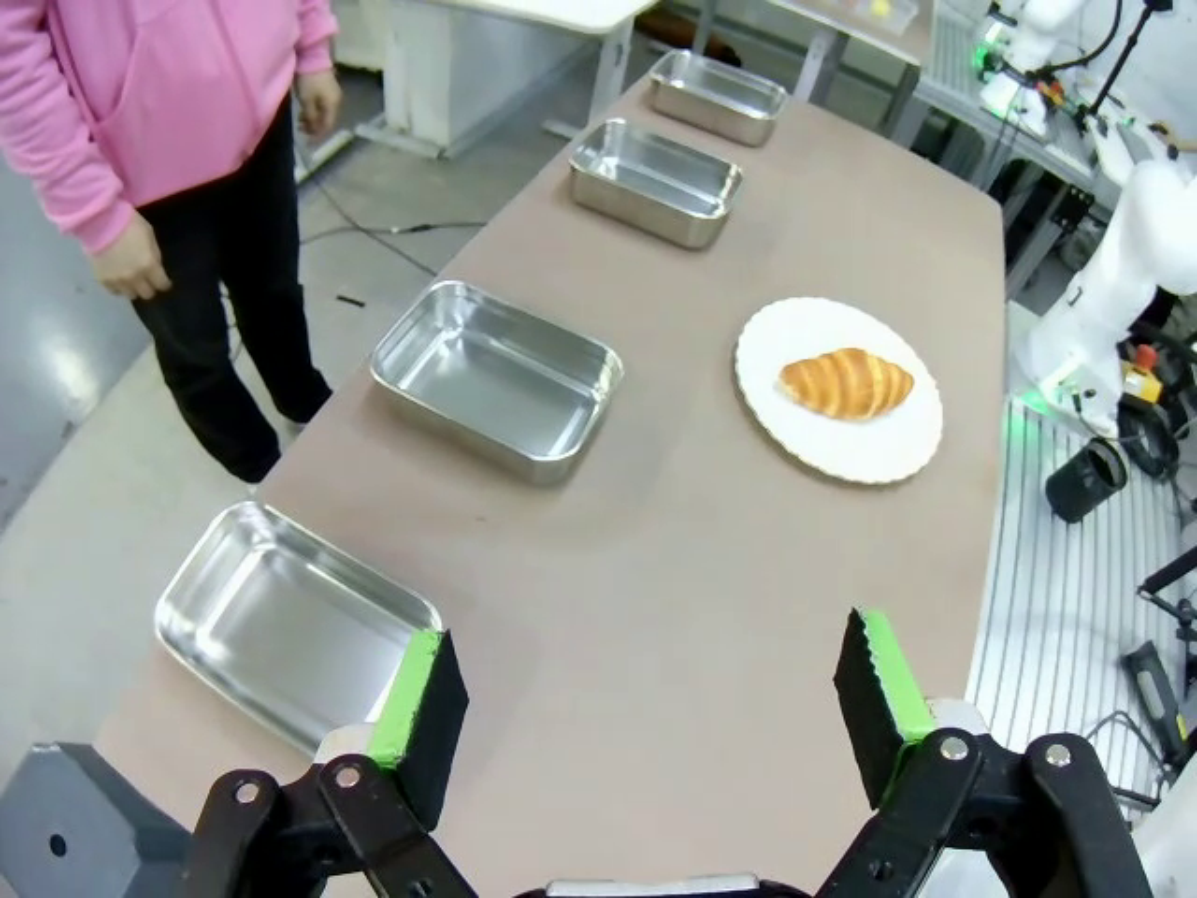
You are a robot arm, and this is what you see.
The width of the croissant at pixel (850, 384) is 68 millimeters.
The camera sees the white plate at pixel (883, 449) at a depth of 604 millimeters.
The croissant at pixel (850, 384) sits 599 millimeters from the camera.
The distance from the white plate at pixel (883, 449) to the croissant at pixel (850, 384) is 71 millimeters.
